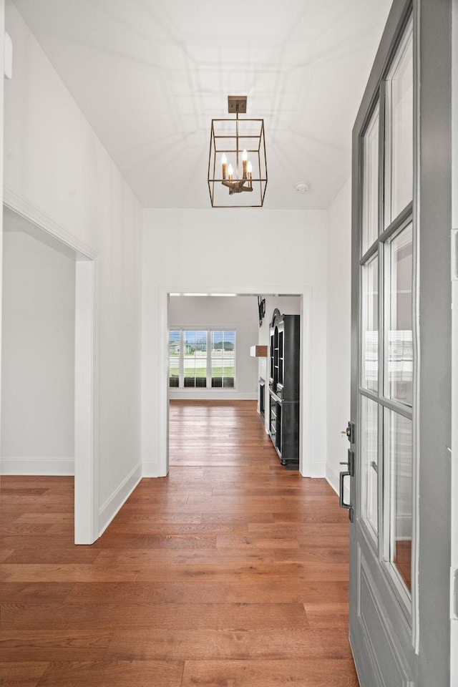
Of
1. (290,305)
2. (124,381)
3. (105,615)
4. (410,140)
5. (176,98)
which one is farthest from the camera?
(290,305)

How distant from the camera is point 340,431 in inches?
153

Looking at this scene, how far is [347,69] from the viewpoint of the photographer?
7.48 ft

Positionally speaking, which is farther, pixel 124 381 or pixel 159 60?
pixel 124 381

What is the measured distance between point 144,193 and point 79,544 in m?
3.09

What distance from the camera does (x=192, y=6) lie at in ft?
6.09

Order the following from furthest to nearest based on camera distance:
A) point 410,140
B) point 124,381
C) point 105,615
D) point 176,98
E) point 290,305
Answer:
point 290,305, point 124,381, point 176,98, point 105,615, point 410,140

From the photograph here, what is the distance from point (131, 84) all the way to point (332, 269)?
8.44 ft

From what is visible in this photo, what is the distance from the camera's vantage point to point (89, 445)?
2.90 metres

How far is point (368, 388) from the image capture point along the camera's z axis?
152cm

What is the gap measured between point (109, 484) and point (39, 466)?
62.4 inches

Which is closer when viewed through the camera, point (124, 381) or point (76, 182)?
point (76, 182)

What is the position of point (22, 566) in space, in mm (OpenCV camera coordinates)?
(-1267, 1368, 2596)

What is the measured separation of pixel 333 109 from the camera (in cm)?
266

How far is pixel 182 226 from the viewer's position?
4504 mm

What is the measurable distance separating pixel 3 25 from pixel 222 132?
226cm

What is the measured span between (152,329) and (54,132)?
95.3 inches

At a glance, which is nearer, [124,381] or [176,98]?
[176,98]

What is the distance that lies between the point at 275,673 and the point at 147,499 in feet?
7.42

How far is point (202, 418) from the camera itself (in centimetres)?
826

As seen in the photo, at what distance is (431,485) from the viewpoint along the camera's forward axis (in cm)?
87

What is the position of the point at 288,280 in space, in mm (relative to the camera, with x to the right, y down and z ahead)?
(632, -670, 4523)

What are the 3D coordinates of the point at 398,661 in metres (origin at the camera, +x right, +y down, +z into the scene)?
(0.44, 0.83, 1.11)
